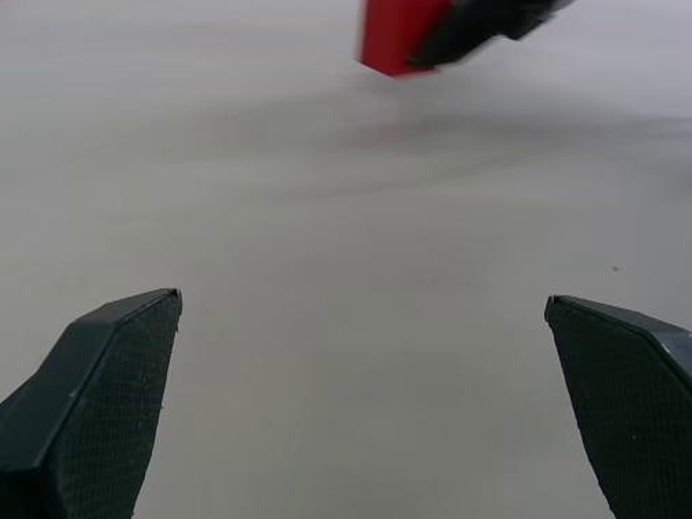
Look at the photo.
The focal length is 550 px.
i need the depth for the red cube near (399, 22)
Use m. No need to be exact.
Around 0.29 m.
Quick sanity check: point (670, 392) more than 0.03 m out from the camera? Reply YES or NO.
YES.
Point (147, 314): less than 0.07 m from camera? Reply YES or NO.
NO.
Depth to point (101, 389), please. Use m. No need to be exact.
Around 0.07 m.
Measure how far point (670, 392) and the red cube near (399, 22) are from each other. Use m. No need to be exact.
Around 0.26 m.
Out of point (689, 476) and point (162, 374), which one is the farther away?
Point (162, 374).
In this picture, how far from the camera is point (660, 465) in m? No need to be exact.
Around 0.07 m.
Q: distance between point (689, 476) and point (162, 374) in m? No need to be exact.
Around 0.08 m.
